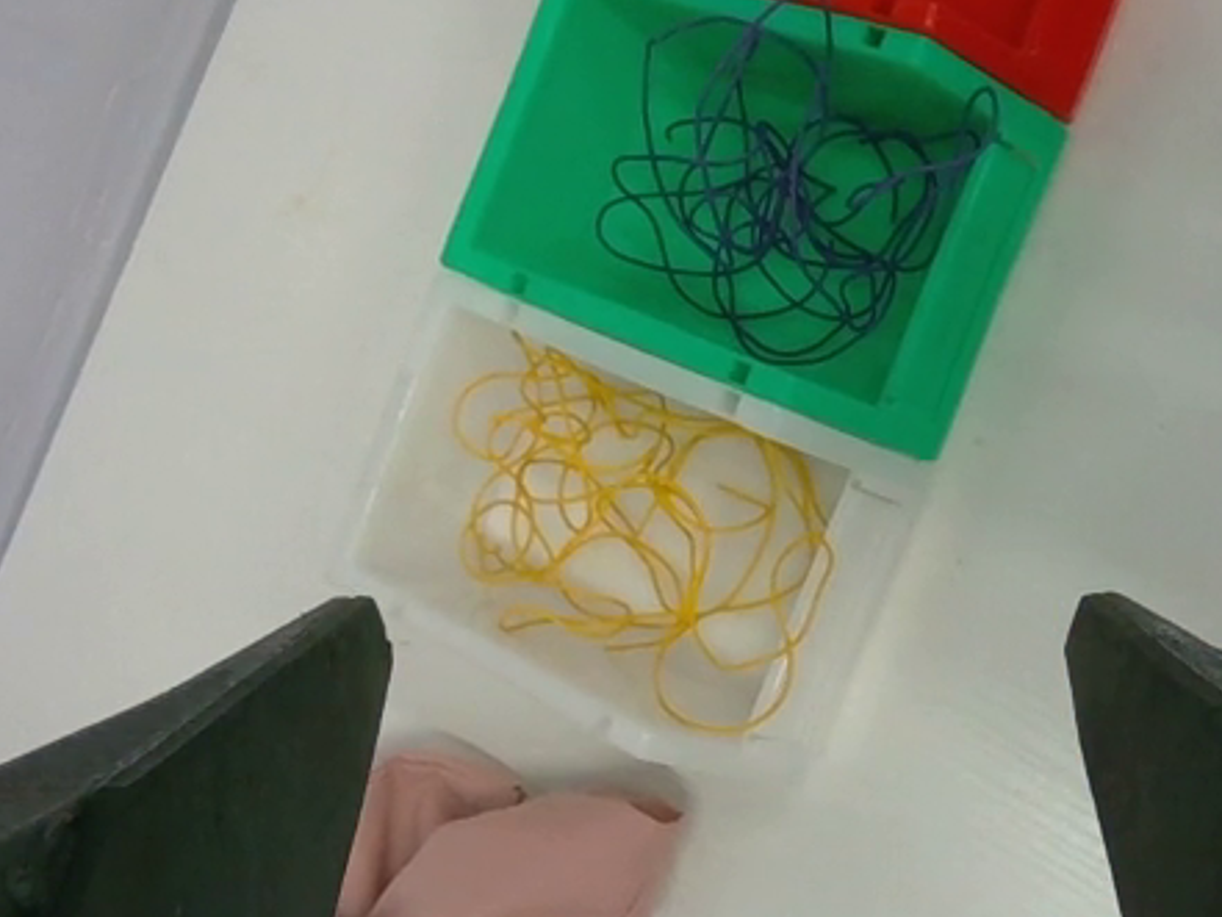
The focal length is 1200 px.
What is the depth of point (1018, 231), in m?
0.395
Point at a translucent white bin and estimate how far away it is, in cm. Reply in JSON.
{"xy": [594, 680], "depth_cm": 39.9}
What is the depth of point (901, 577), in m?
0.434
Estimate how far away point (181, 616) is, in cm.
55.6
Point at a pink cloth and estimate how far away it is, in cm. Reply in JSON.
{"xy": [497, 901], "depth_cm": 42.8}
